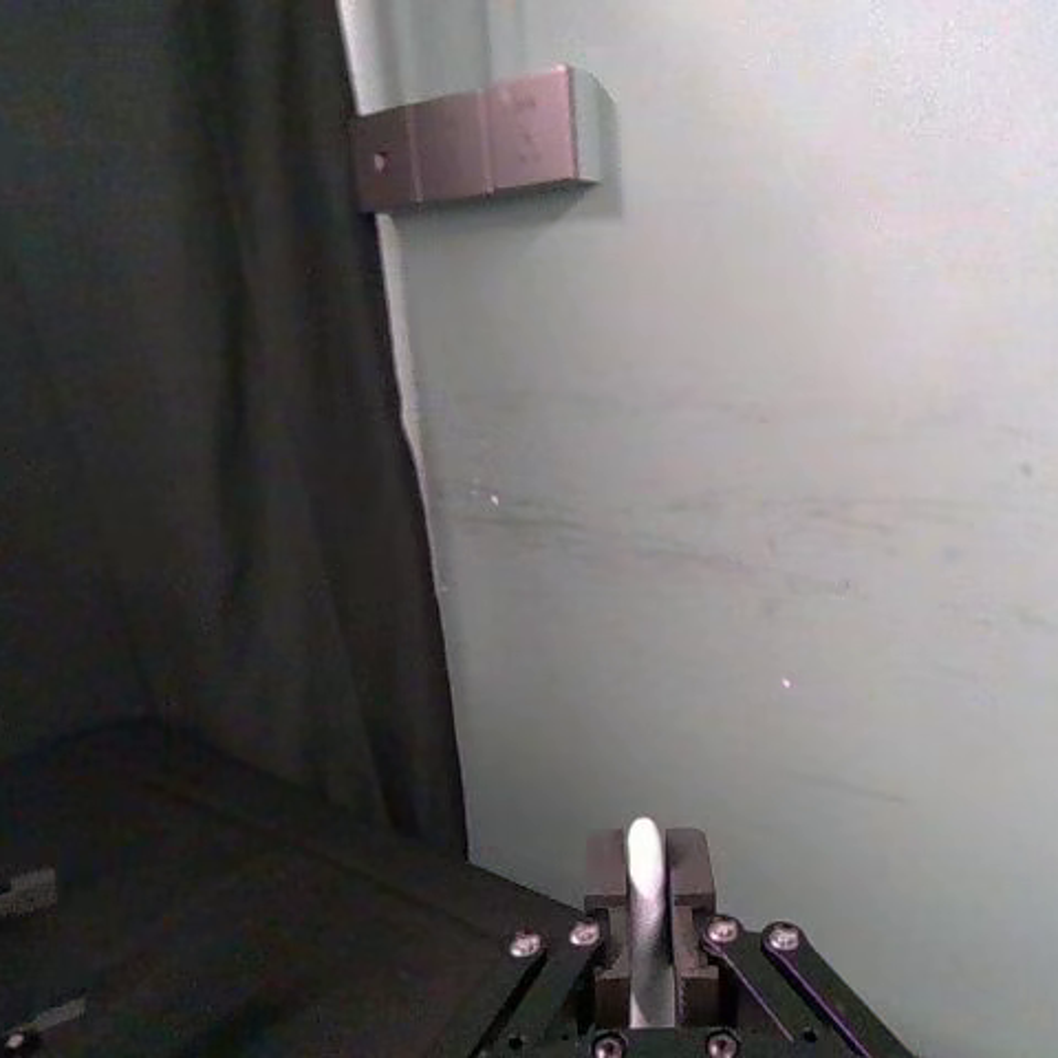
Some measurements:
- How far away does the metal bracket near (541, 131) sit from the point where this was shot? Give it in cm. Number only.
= 72.8
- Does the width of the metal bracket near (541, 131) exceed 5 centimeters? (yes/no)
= Yes
